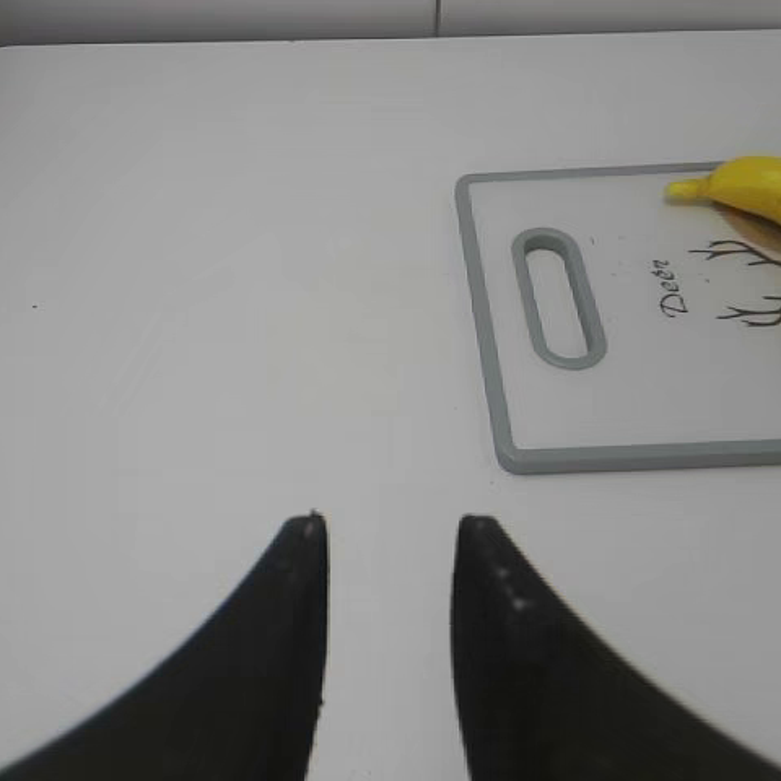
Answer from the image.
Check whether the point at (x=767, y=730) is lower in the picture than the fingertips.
Yes.
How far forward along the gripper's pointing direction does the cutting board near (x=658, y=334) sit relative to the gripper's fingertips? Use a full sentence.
Projected onto the approach axis, the distance from the fingertips to the cutting board near (x=658, y=334) comes to 31.4 centimetres.
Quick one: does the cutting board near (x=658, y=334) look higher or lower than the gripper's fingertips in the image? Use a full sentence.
The cutting board near (x=658, y=334) is higher in the image.
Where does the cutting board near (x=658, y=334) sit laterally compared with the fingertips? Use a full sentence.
I need to move sideways to line up with the cutting board near (x=658, y=334), and the move is 14.9 centimetres right.
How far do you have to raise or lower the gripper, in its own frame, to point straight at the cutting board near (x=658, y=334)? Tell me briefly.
It's 6.3 centimetres down in the gripper's frame.
